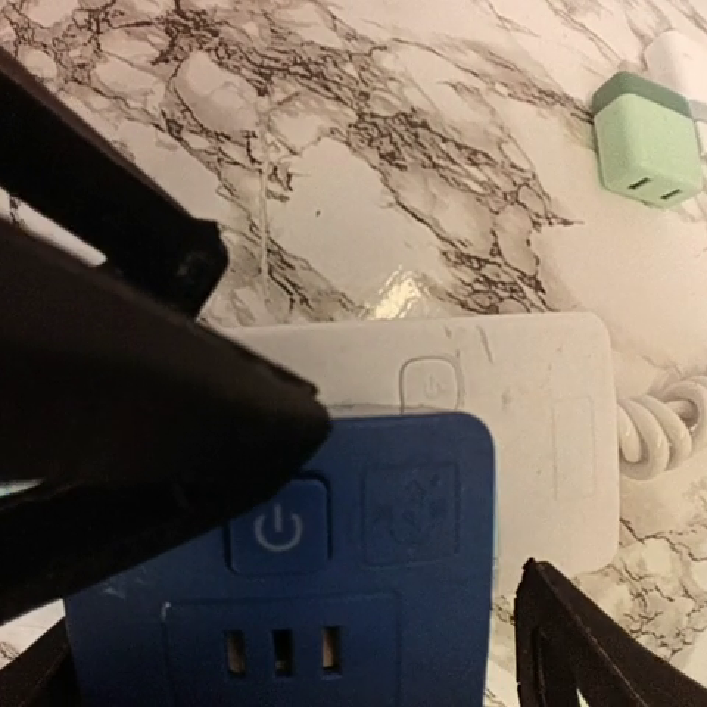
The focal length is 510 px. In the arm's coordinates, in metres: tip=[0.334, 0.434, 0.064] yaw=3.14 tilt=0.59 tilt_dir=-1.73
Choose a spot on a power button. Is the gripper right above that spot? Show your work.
Power button: pixel (280, 538)
Spot straight below the gripper: (317, 607)
Error right in the image ≈ -0.008 m
Error up in the image ≈ 0.024 m
Image right, in the arm's axes = (cos(yaw), sin(yaw)) = (cos(3.14), sin(3.14)) = (-1.000, 0.002)
Image up, in the arm's axes = (-sin(yaw), cos(yaw)) = (-0.002, -1.000)
Move = error right · image right + error up · image up = -0.008 · (-1.000, 0.002) + 0.024 · (-0.002, -1.000) = (0.008, -0.024) m
Goal = tip + move = (0.334, 0.434) + (0.008, -0.024) = (0.342, 0.410) m
Length of the move = √(0.008² + (-0.024)²) = 0.025 m
Lined up (within 0.02 m)? 0.025 ≥ 0.02, so no
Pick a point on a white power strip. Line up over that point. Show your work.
White power strip: pixel (532, 374)
Spot straight below the gripper: (317, 607)
Error right in the image ≈ 0.061 m
Error up in the image ≈ 0.048 m
Image right, in the arm's axes = (cos(yaw), sin(yaw)) = (cos(3.14), sin(3.14)) = (-1.000, 0.002)
Image up, in the arm's axes = (-sin(yaw), cos(yaw)) = (-0.002, -1.000)
Move = error right · image right + error up · image up = 0.061 · (-1.000, 0.002) + 0.048 · (-0.002, -1.000) = (-0.061, -0.048) m
Goal = tip + move = (0.334, 0.434) + (-0.061, -0.048) = (0.273, 0.386) m
Length of the move = √((-0.061)² + (-0.048)²) = 0.078 m
Lined up before moving (within 0.02 m)? 0.078 ≥ 0.02, so no
